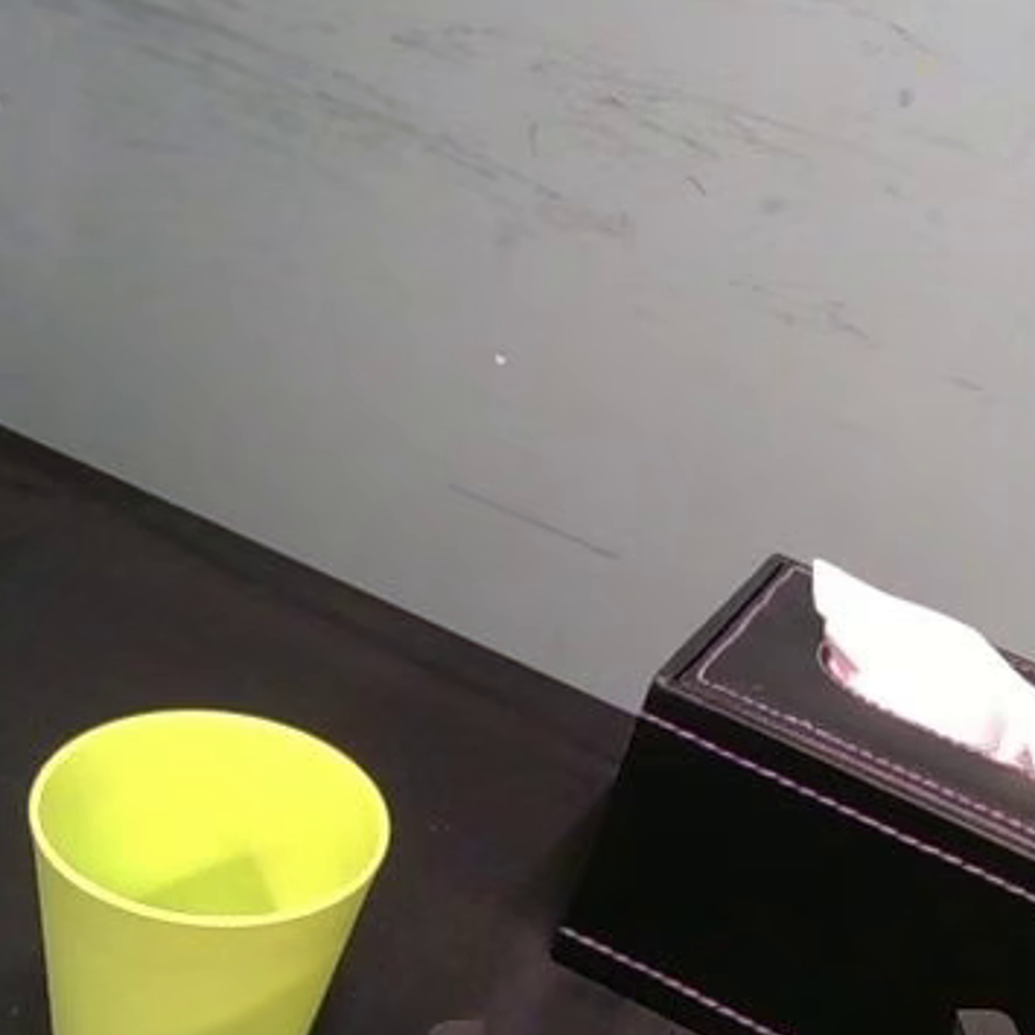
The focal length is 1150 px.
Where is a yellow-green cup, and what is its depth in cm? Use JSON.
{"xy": [211, 844], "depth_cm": 24.5}
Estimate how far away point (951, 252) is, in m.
0.59
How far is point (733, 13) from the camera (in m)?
0.59
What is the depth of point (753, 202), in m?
0.62
